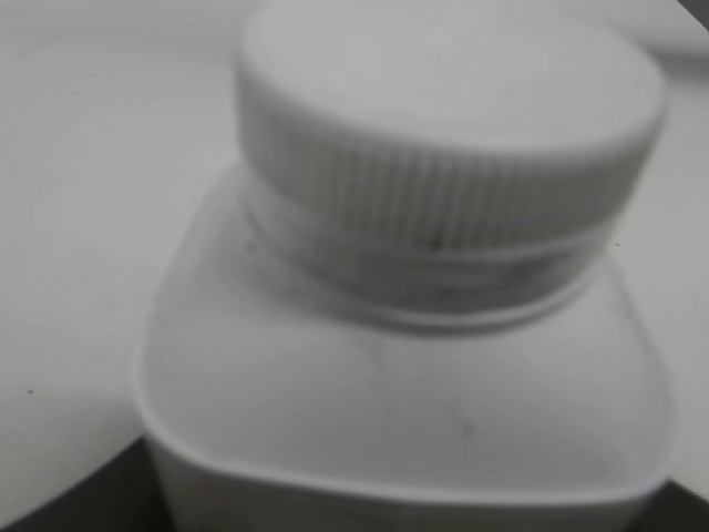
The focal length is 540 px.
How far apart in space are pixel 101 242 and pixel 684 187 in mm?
241

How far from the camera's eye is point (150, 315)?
0.571 ft

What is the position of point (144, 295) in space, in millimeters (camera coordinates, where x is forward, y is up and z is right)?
(181, -16, -69)

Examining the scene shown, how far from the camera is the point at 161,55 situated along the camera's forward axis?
0.986 ft

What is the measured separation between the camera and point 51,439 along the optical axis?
145mm

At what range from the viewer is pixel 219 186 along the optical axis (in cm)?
22.5

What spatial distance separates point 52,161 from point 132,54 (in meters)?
0.098

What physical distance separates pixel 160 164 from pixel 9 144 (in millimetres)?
66

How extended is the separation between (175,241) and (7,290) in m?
0.054

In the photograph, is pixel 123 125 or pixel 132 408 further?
pixel 123 125

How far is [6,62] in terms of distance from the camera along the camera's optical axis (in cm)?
28.4

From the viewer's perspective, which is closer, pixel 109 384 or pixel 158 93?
pixel 109 384

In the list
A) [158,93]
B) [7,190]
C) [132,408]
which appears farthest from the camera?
[158,93]

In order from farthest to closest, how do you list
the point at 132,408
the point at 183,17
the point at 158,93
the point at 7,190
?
the point at 183,17
the point at 158,93
the point at 7,190
the point at 132,408

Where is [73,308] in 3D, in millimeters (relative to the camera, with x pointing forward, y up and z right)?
(175, -19, -90)

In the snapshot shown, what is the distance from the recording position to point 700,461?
0.494ft

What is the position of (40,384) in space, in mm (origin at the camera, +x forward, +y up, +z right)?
(156, -39, -89)

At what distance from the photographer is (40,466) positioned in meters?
0.139

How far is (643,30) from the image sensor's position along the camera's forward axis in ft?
1.192

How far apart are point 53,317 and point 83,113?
0.123 m

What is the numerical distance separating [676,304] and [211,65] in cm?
24.6

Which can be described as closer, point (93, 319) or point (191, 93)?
point (93, 319)

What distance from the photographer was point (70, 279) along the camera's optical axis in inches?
7.23
